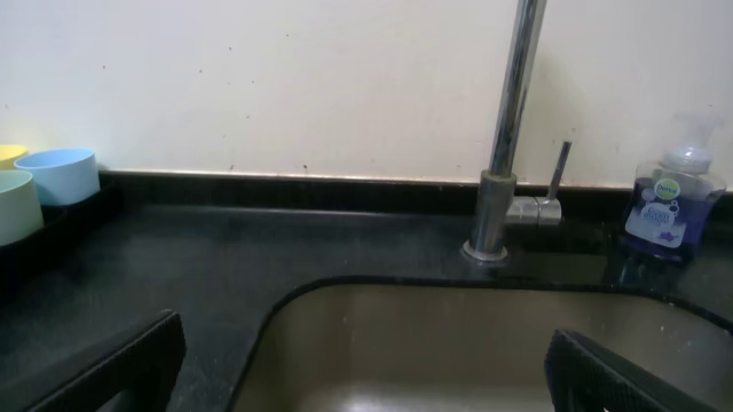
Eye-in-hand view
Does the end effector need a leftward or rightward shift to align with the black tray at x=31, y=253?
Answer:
left
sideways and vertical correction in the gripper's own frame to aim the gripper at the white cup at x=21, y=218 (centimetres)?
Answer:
left: 35.2 cm; down: 11.2 cm
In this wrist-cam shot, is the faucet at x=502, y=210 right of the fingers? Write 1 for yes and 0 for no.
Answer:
1
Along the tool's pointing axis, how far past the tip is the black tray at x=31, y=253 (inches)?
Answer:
9.2 in
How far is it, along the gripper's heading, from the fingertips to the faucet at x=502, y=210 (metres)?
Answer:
0.277 m
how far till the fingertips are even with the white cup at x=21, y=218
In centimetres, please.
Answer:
24.7 cm
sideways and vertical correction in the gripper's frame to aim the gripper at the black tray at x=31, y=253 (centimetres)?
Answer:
left: 34.4 cm; down: 14.5 cm
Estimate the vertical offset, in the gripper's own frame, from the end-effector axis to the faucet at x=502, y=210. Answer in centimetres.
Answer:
down: 11.4 cm
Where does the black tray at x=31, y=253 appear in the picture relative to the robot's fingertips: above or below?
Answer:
above
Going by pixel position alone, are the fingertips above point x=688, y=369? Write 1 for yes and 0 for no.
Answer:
1
